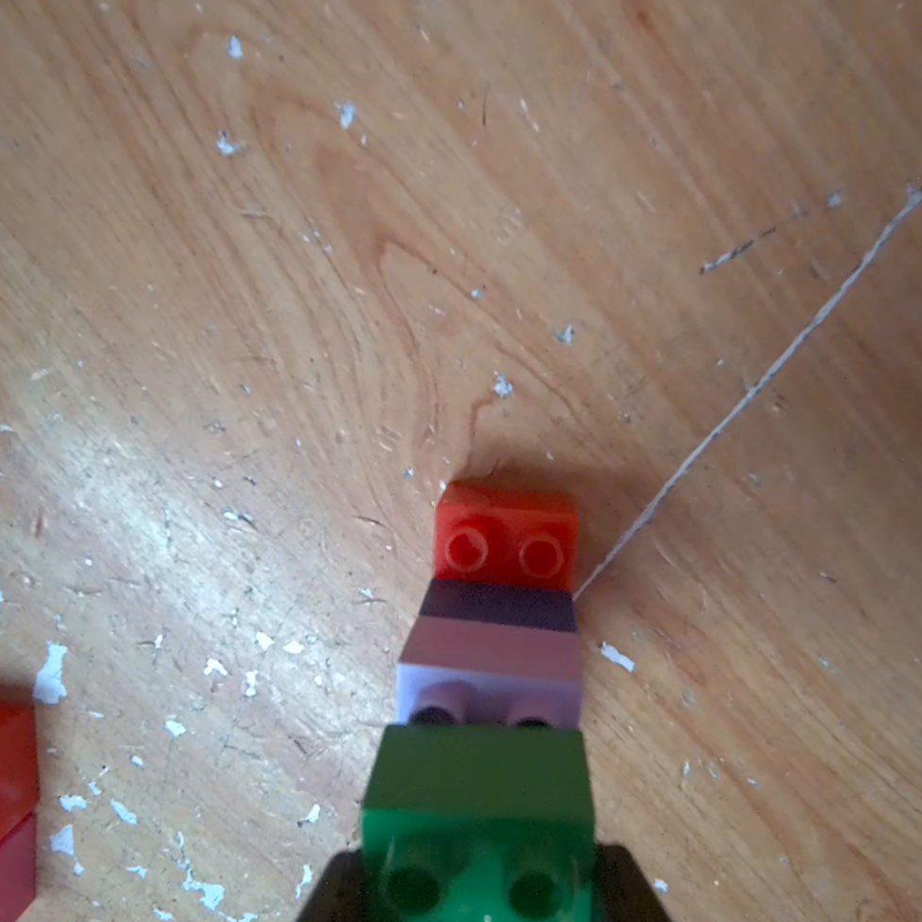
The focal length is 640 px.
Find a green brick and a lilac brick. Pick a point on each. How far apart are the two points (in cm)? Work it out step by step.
Green brick: at (477, 812), depth ≈ 8.4 cm
Lilac brick: at (477, 670), depth ≈ 11.0 cm
Offset in the image plane ≈ 1.2 cm
Depth offset = 11.0 - 8.4 = 2.6 cm
Straight-line distance = √(offset in the image plane² + depth offset²) = √(1.2² + 2.6²) = 2.9 cm
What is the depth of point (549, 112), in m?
0.136
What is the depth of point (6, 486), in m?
0.169
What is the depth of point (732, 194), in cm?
13.8
